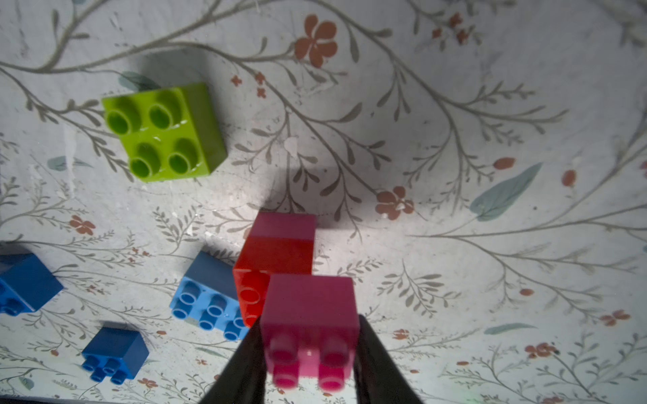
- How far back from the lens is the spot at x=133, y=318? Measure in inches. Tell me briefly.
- About 7.0 in from the camera.
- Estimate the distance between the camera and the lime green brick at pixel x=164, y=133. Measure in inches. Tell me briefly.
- 3.4 in, roughly.
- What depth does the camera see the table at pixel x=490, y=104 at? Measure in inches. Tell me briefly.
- Estimated at 3.6 in.
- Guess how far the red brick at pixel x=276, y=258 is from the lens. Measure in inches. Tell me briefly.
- Approximately 3.9 in.
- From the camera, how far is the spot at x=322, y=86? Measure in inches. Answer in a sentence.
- The camera is 3.6 in from the spot at x=322, y=86.
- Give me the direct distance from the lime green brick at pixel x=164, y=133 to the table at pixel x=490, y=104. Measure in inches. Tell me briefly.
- Around 5.1 in.
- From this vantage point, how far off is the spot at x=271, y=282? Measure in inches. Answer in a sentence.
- It's 3.4 in away.
